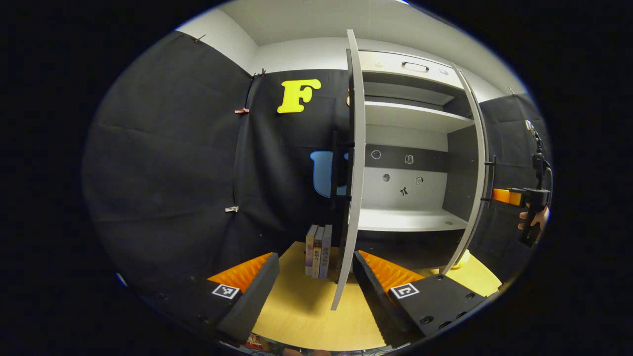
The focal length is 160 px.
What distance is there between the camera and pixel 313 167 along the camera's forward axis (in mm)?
956

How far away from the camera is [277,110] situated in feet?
3.13

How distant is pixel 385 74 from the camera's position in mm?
435

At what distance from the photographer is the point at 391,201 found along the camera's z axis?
0.72 m

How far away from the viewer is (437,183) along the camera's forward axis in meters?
0.65

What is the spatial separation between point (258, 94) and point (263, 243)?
123.2cm

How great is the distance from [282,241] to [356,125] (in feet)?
3.39

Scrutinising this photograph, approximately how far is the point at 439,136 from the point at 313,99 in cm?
81.5

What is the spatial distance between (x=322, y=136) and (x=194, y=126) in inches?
29.13

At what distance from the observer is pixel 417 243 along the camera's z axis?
63.4 cm

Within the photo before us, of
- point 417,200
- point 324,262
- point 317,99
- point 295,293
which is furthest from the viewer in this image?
point 317,99

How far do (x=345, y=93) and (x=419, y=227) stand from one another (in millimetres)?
965

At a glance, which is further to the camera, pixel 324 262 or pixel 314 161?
pixel 314 161

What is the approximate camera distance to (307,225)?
0.99m

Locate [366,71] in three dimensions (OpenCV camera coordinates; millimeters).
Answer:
(190, -457, 436)

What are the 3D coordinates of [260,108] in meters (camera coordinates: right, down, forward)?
(-0.381, -0.555, 0.942)

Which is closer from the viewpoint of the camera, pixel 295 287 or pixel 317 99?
pixel 295 287

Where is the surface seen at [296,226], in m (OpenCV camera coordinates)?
(-0.127, 0.353, 0.996)

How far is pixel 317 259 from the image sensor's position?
59.8 centimetres

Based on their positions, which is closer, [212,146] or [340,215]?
[212,146]

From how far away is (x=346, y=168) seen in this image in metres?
0.92

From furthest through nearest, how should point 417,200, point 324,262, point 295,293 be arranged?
point 417,200 → point 324,262 → point 295,293

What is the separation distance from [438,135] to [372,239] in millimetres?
718
